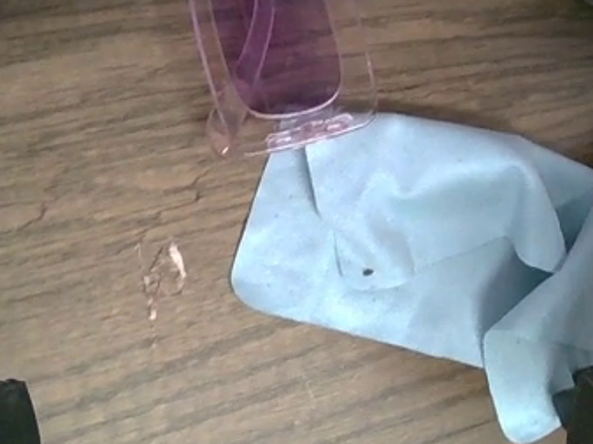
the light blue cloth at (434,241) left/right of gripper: right
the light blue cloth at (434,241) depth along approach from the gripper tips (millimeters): 131
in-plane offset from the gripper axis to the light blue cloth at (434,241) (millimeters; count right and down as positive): [45, 50]
